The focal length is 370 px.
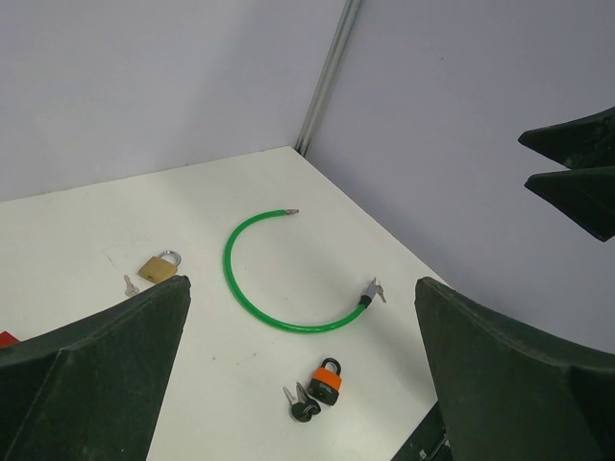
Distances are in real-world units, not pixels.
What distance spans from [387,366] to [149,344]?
23.12 inches

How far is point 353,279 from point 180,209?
0.37 metres

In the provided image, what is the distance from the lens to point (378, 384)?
0.60 metres

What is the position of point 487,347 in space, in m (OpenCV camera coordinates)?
(0.043, 0.027, 0.090)

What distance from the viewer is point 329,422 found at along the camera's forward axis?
1.754 ft

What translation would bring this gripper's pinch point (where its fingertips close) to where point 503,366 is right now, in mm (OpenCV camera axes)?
(47, 11, -66)

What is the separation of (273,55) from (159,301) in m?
0.80

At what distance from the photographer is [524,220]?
752mm

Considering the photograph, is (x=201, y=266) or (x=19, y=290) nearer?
(x=19, y=290)

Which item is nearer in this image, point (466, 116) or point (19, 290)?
point (19, 290)

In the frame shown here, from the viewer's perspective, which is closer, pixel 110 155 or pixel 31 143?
pixel 31 143

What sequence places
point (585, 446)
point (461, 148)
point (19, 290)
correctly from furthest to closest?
point (461, 148) → point (19, 290) → point (585, 446)

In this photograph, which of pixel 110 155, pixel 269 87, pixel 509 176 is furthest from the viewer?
pixel 269 87

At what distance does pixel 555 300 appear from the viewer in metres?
0.76

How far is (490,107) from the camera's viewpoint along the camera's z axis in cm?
73.0

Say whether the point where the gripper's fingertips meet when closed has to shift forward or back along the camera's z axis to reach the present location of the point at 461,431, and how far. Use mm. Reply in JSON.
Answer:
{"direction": "back", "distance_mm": 44}

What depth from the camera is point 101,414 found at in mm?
86

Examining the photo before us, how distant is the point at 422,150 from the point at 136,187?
62.2 centimetres

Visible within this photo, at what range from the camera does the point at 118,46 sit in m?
0.58

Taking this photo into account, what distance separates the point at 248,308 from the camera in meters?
0.62

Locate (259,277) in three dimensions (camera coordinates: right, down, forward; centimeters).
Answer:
(-9.1, 7.4, 68.6)

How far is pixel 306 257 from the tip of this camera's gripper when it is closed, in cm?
61.2

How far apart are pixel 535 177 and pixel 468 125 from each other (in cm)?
50.2

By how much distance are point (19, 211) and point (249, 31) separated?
522 mm

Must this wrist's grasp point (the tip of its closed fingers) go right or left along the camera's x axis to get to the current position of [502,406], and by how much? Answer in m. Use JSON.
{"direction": "right", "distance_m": 0.047}

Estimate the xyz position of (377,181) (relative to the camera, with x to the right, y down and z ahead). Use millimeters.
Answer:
(174, -141, 965)

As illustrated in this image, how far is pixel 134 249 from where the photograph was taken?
2.094 ft
